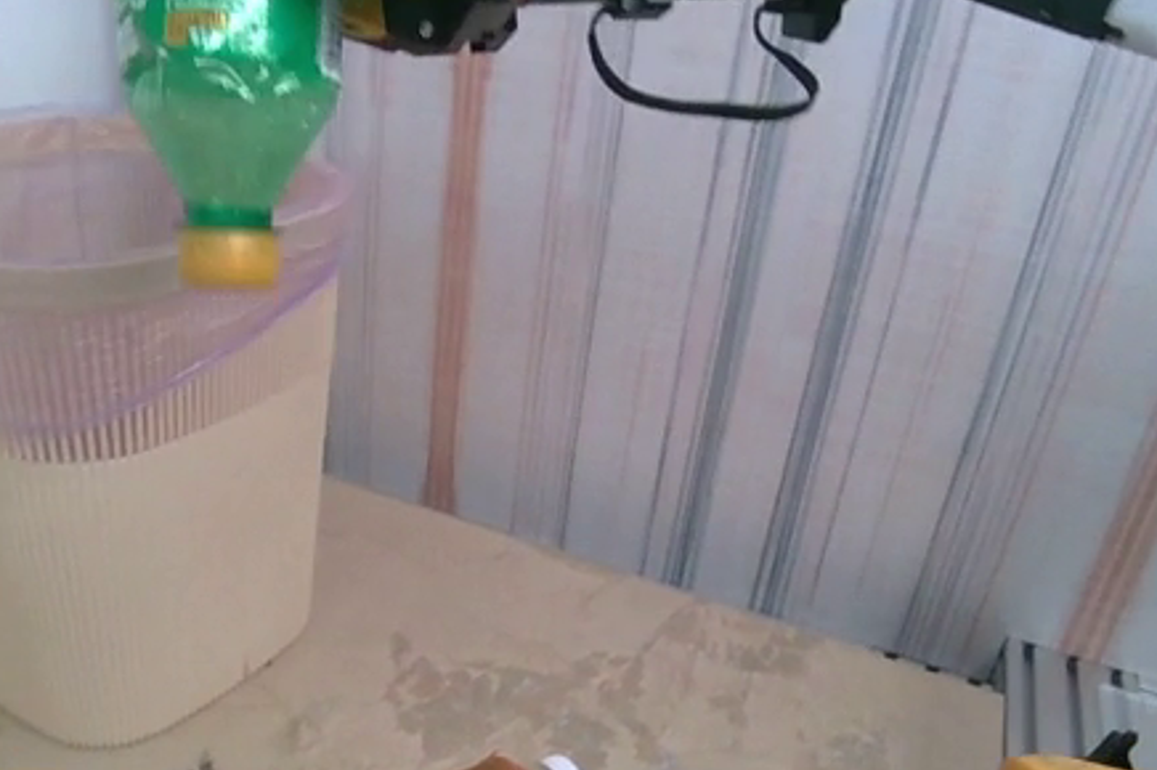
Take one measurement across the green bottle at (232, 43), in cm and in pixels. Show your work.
Physical size ≈ 6.0 cm
Edge pixels: (120, 43), (338, 43)
Size in pixels = 338 - 120 = 218 px
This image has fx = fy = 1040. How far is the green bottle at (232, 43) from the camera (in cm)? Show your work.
Distance from the camera = focal length * physical size / size in pixels = 1040 * 6.0 / 218 = 28.6 cm
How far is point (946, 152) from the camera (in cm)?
66.1
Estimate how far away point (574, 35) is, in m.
0.73
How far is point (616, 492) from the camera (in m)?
0.86
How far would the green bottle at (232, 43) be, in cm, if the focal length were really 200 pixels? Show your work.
Distance from the camera = focal length * physical size / size in pixels = 200 * 6.0 / 218 = 5.5 cm
